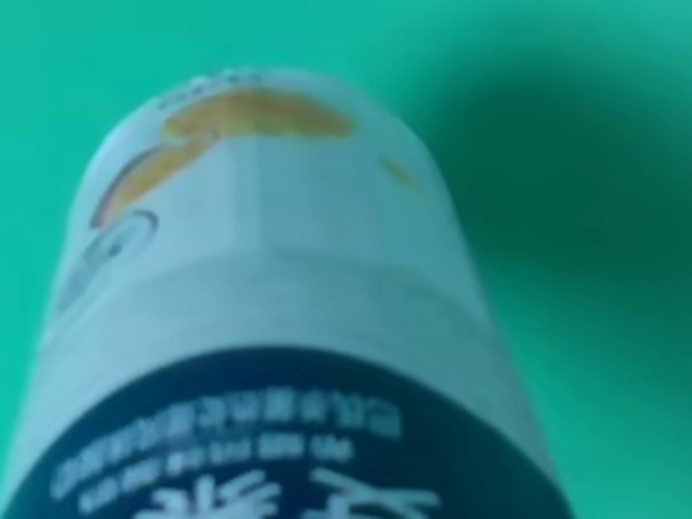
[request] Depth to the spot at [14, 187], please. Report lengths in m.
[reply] 0.316 m
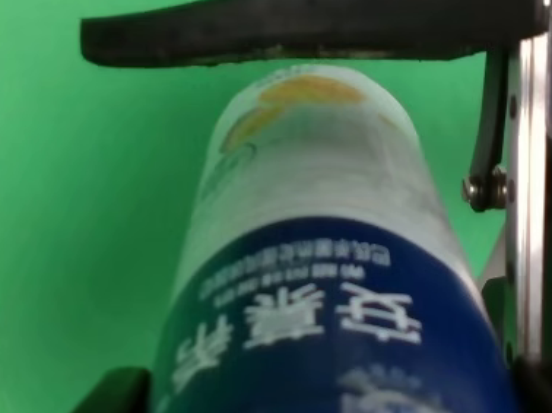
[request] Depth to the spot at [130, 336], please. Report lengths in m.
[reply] 0.383 m
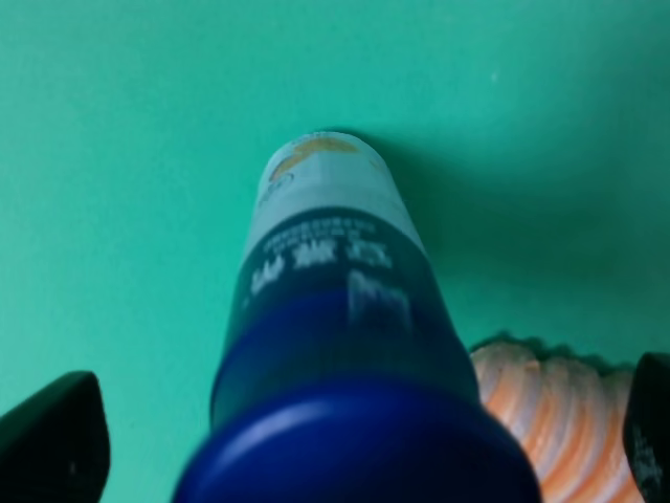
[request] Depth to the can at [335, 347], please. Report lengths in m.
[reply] 0.091 m
